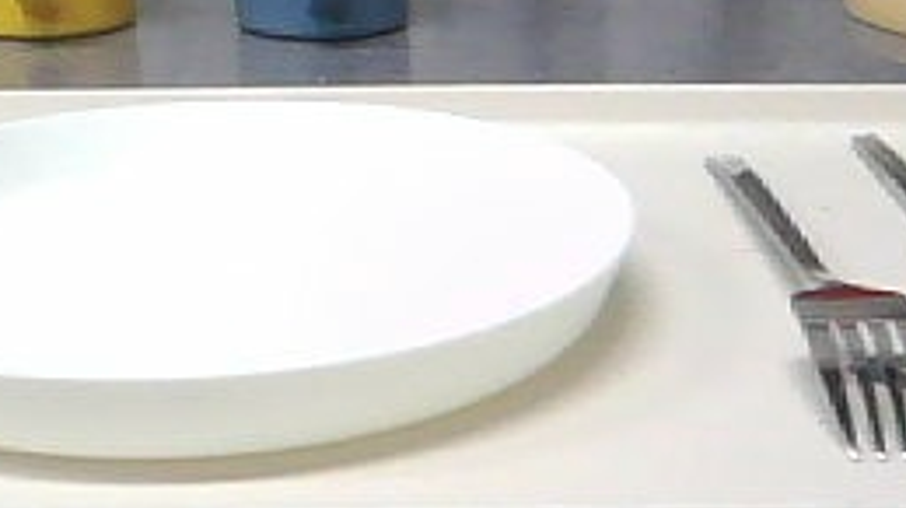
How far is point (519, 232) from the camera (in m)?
0.41
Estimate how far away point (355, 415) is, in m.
0.30
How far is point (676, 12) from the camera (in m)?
0.77
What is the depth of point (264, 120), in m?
0.45
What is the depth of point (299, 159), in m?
0.45
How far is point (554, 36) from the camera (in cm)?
84.5
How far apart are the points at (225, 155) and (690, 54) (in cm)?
38.0
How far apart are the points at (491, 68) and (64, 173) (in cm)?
38.3
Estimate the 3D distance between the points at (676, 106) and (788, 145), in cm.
3.4
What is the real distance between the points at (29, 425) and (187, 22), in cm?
52.3
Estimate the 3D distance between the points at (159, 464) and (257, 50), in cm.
37.5
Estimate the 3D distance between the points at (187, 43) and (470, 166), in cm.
38.9
